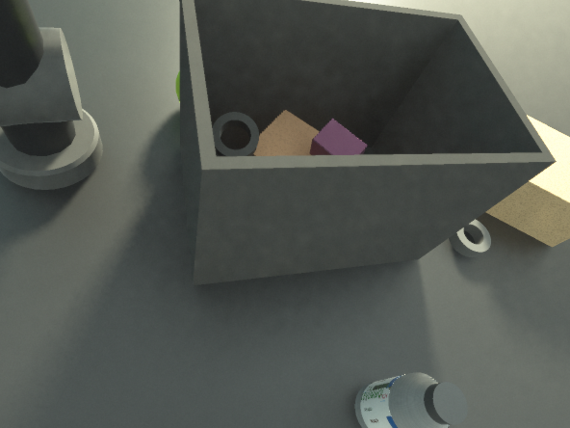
Depth order question: does the block at (x=336, y=142) come after the bottle at (x=409, y=408) going away from the camera? (yes/no) Yes.
Measure the block at (x=336, y=142) to point (x=316, y=261), straight line. In cm, please. 13.7cm.
Quick one: point (x=416, y=157) or point (x=58, y=234), which is farther out from the camera? Point (x=58, y=234).
Checking: how far is point (x=316, y=261) from my camera right now? In cm, please. 42.5cm.
Estimate the camera's range to point (x=568, y=232). In cm, please. 54.1cm.
How far is point (x=0, y=148) from me, looking through this camera? In cm, please. 40.1cm.
How far from the camera would you say point (x=326, y=6) is? In cm, please. 35.7cm.
How far apart are the bottle at (x=409, y=408) and point (x=326, y=6) in real space, point to point? In cm, please. 37.0cm.
